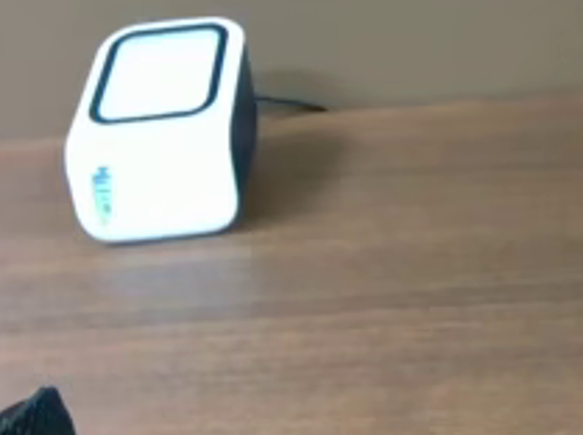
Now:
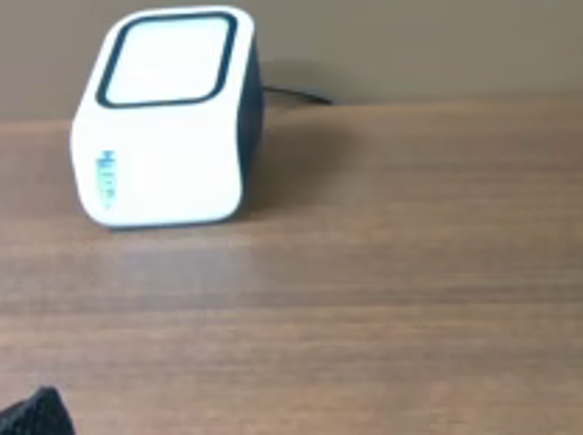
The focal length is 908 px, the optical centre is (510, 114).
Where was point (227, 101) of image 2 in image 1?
[220, 112]
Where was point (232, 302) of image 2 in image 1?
[232, 313]
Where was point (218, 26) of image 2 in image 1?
[209, 37]
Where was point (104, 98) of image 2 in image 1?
[97, 114]
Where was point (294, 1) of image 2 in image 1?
[285, 7]
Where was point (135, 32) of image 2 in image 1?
[126, 47]
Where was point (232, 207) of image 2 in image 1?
[229, 218]
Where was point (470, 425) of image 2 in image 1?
[471, 426]
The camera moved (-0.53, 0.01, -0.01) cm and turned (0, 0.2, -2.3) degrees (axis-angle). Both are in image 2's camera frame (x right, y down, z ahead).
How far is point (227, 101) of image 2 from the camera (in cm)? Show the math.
Match in image 1: (220, 112)
Lens distortion: small
Without the rotation = (220, 112) rotated by (0, -0.2, 2.3) degrees = (217, 100)
Parallax in x = 217 − 227 = -10 px
Pixels from centre = 217 − 510 = -293 px
Depth = (focal length × move right − pixels from centre × move ahead) ÷ parallax = (908 × (-0.53) − (-293) × (-0.01)) ÷ (-10) = (-481.24 − 2.93) ÷ (-10) = -484.17 ÷ (-10) = 48.4 cm
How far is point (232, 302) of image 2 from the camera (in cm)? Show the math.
Match in image 1: (232, 313)
Lens distortion: small
Without the rotation = (232, 313) rotated by (0, -0.2, 2.3) degrees = (221, 302)
Parallax in x = 221 − 232 = -11 px
Pixels from centre = 221 − 510 = -289 px
Depth = (focal length × move right − pixels from centre × move ahead) ÷ parallax = (908 × (-0.53) − (-289) × (-0.01)) ÷ (-11) = (-481.24 − 2.89) ÷ (-11) = -484.13 ÷ (-11) = 44.0 cm
